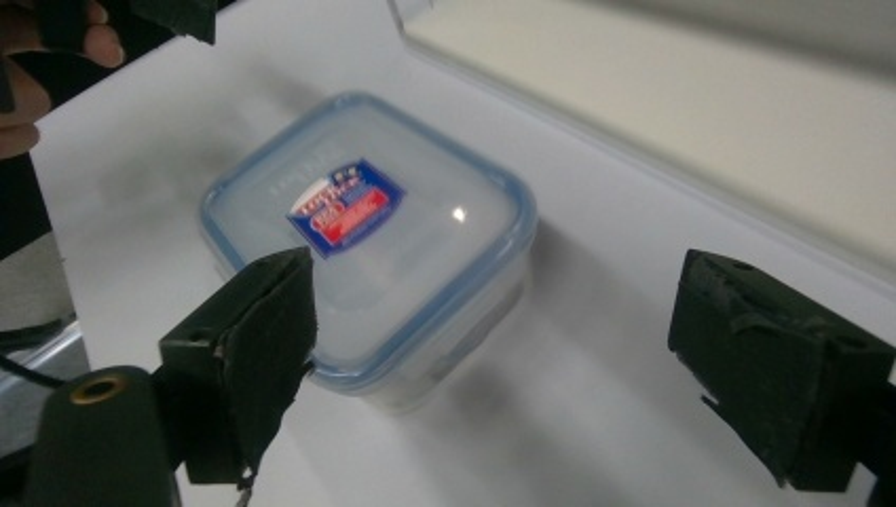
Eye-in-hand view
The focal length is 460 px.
what's the real distance the red-and-blue label seen at (349, 201) to the box seen at (413, 216)
Use a full sentence. Answer: The segment joining the red-and-blue label seen at (349, 201) and the box seen at (413, 216) has a length of 2.6 centimeters.
Would the red-and-blue label make it through a 7 centimeters-wide passage? Answer: yes
In this picture, how far from the camera is the box seen at (413, 216)? Use a full sentence. Answer: The distance between the lens and the box seen at (413, 216) is 15.4 centimeters.
How far away from the viewer does the red-and-blue label sit? Tell me briefly. Answer: The camera depth at the red-and-blue label is 16.4 centimeters.
